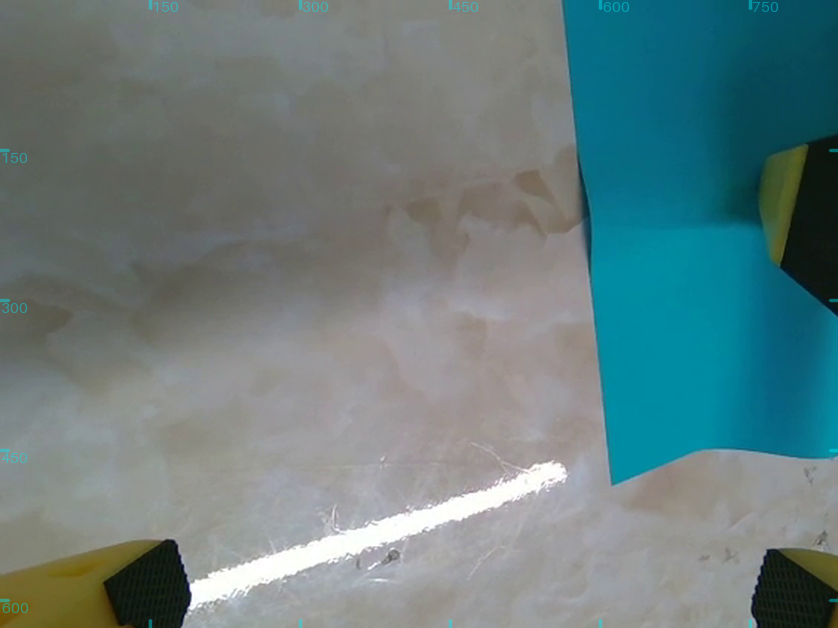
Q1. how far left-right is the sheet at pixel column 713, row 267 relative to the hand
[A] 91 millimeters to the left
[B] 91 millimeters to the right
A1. B

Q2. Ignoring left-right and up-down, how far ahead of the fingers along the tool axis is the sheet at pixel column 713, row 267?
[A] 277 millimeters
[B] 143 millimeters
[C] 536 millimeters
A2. B

